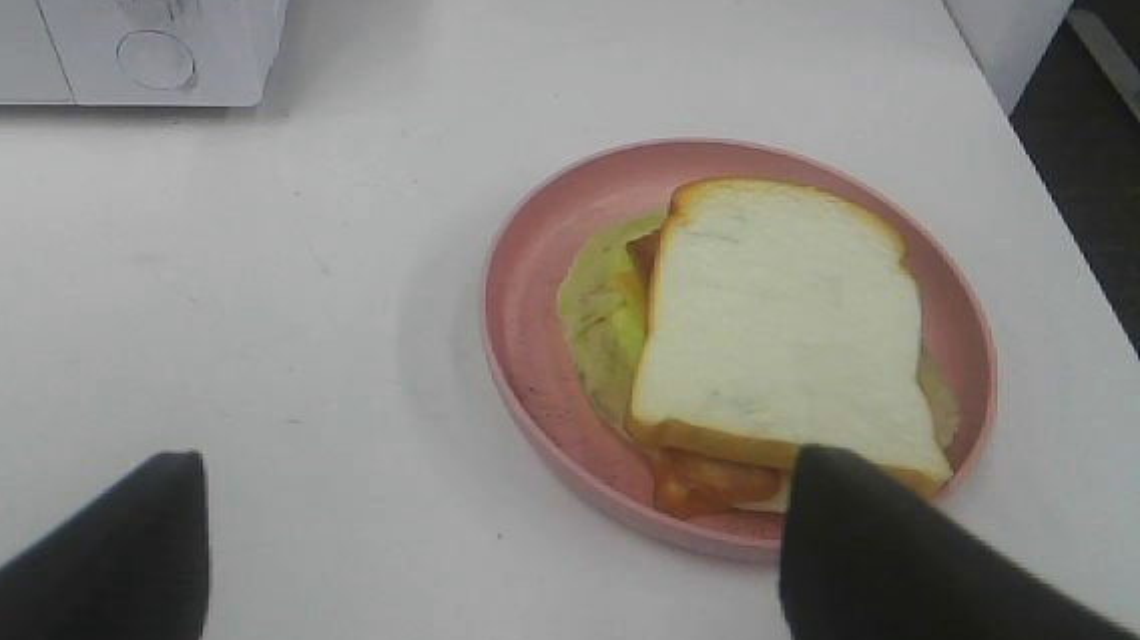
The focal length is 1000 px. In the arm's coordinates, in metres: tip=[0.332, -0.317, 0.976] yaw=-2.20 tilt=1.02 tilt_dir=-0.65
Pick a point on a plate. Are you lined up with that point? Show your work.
Plate: at (528, 330)
Spot straight below the gripper: below the image
Offset right in the image ≈ 0.029 m
Offset up in the image ≈ 0.190 m
Image right, in the arm's axes = (cos(yaw), sin(yaw)) = (cos(-2.20), sin(-2.20)) = (-0.589, -0.808)
Image up, in the arm's axes = (-sin(yaw), cos(yaw)) = (0.808, -0.589)
Move = offset right · image right + offset up · image up = 0.029 · (-0.589, -0.808) + 0.190 · (0.808, -0.589) = (0.136, -0.135) m
Goal = tip + move = (0.332, -0.317) + (0.136, -0.135) = (0.468, -0.452) m
Distance to move = √(0.136² + (-0.135)²) = 0.192 m
Lined up (within 0.02 m)? 0.192 ≥ 0.02, so no
